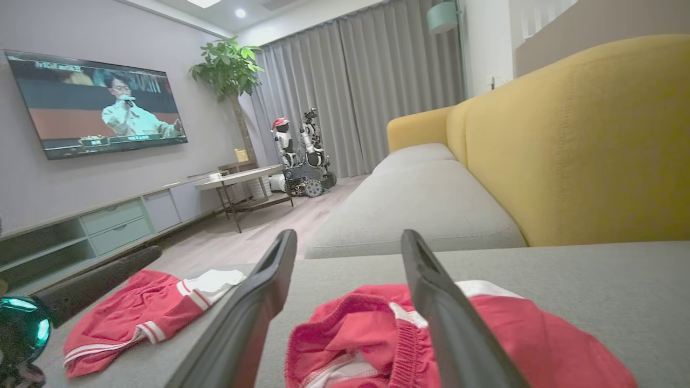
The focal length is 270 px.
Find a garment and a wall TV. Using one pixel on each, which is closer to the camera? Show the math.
Garment: pixel (538, 345), depth ≈ 17.6 cm
Wall TV: pixel (97, 102), depth ≈ 200.0 cm
Compare the depths: 17.6 < 200.0
Closer: garment
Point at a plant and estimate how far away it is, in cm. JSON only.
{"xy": [228, 64], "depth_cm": 306.5}
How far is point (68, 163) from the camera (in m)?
1.84
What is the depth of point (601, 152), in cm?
44.5
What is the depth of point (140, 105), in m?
2.33
